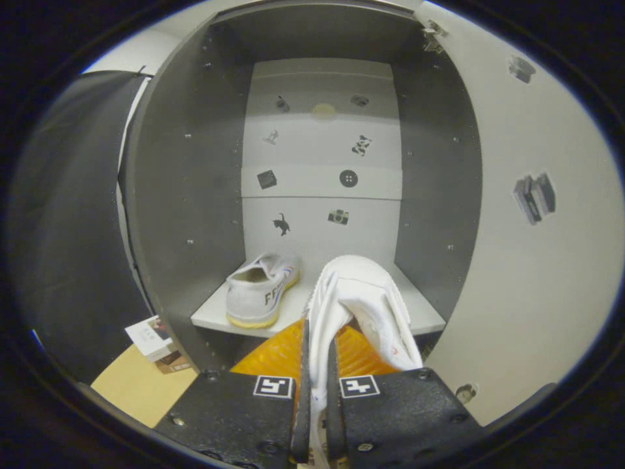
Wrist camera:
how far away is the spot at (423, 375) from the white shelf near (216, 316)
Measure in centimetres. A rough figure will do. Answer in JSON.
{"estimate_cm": 25}
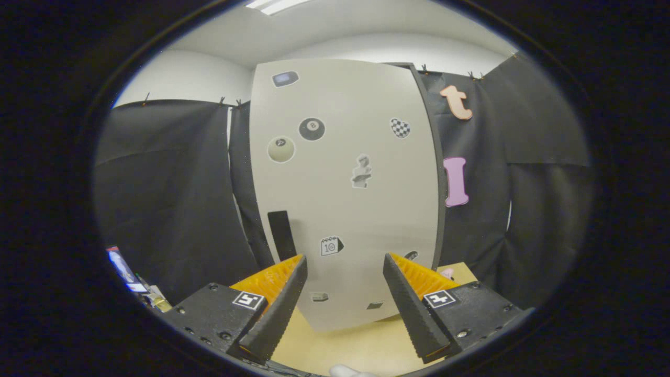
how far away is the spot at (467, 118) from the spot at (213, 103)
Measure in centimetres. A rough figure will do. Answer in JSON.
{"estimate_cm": 169}
